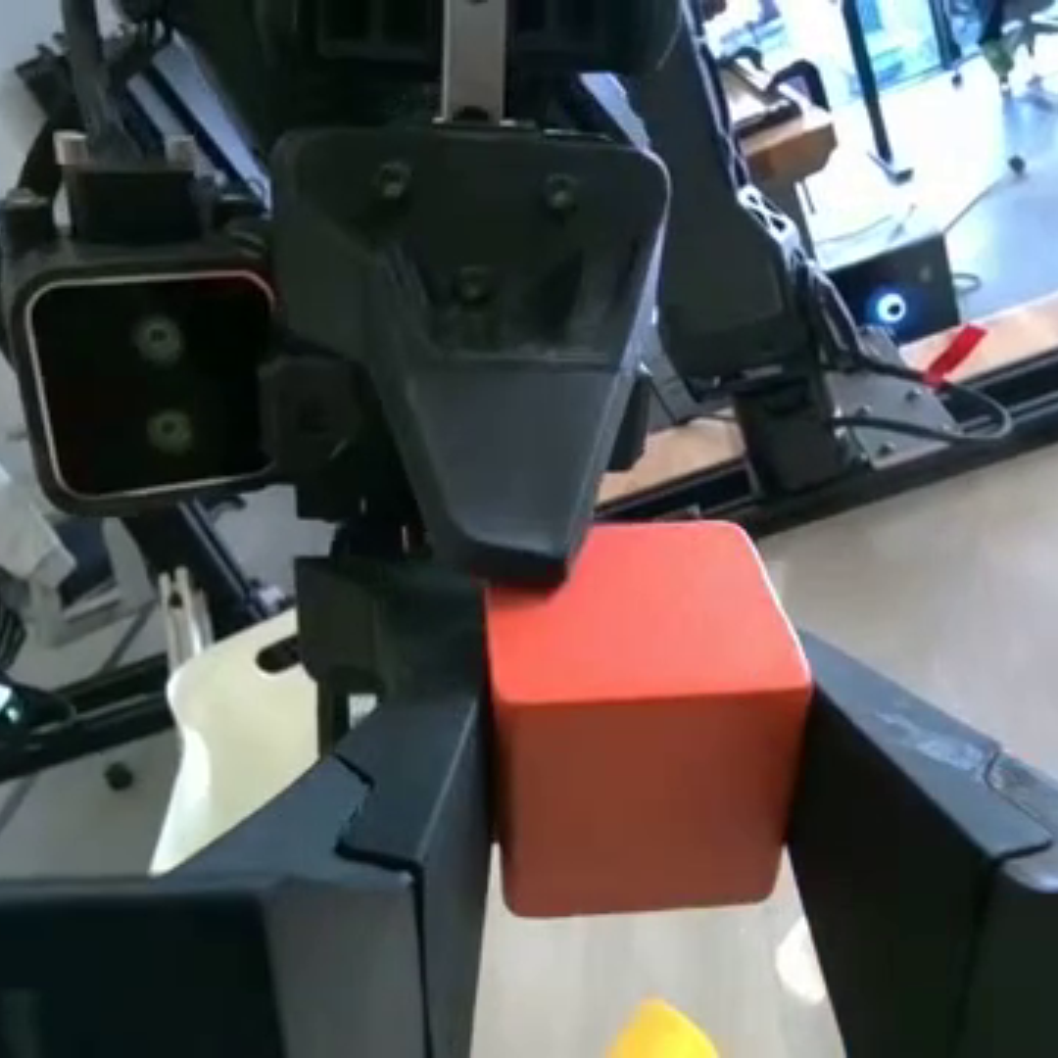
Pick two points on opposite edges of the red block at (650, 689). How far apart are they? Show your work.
Real size ≈ 4.0 cm
Opposite edges: (641, 527), (664, 906)
Size in the image = √((664 - 641)² + (906 - 527)²) = 380 px
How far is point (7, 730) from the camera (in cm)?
66.3
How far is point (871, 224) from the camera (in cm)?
201.1
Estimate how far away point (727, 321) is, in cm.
47.5
